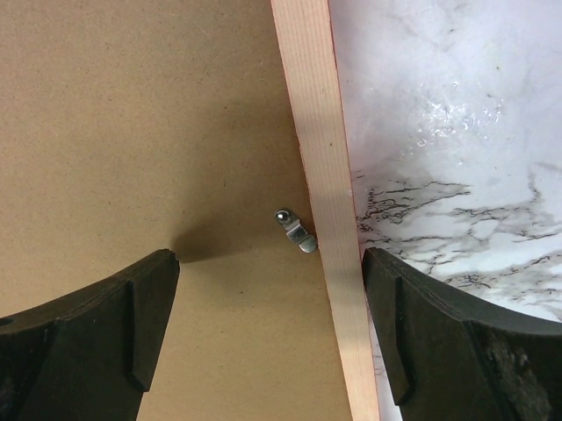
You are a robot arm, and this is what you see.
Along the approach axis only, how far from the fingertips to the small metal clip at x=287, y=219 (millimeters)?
10 millimeters in the pointing direction.

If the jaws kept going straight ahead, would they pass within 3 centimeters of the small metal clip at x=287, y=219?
yep

